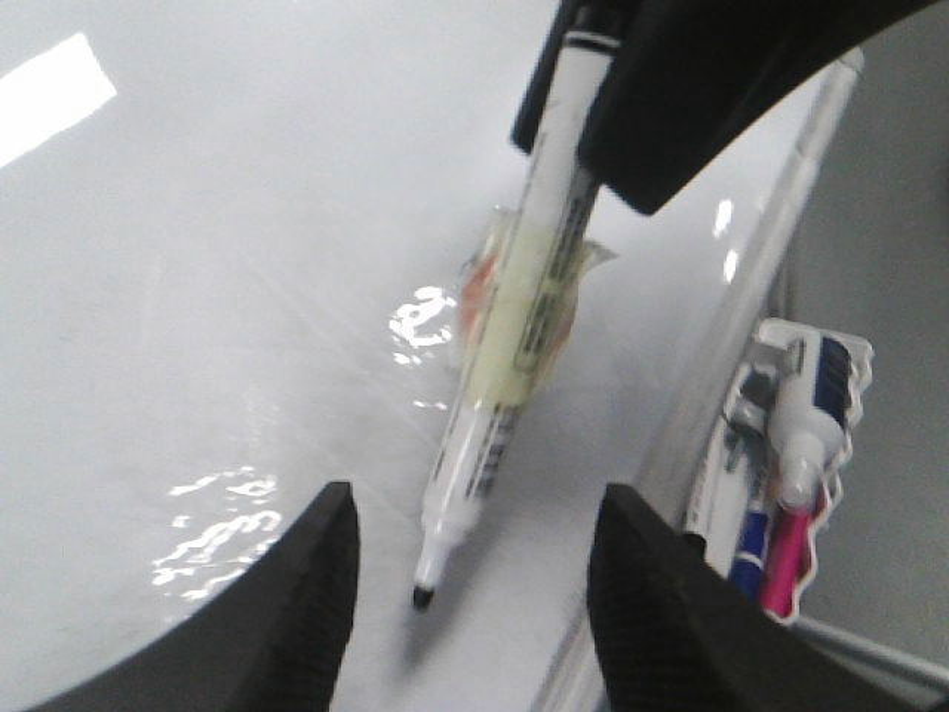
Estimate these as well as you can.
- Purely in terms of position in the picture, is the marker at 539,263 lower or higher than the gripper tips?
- The marker at 539,263 is higher in the picture.
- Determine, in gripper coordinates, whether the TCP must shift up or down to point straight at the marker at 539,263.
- You'd move up.
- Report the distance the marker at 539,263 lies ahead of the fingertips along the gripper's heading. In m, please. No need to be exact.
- About 0.05 m along the axis.
